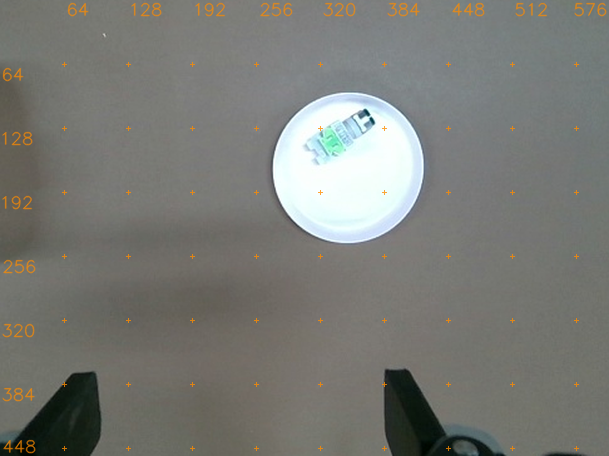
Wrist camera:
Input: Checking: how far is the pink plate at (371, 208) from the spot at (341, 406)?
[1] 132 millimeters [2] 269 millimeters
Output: 2
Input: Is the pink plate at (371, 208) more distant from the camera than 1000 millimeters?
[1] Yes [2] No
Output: 2
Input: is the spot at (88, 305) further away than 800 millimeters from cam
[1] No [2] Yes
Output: 1
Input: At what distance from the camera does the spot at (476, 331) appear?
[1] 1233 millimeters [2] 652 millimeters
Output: 2
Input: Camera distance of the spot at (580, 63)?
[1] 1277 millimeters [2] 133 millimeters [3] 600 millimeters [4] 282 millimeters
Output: 3
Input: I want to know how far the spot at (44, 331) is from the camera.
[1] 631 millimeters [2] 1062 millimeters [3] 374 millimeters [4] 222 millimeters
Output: 1
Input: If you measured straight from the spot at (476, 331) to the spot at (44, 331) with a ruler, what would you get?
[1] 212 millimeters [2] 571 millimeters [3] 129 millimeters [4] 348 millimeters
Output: 2
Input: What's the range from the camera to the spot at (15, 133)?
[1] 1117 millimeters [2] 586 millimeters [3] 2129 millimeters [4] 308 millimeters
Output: 2
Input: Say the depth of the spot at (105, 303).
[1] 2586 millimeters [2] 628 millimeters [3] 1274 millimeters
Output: 2
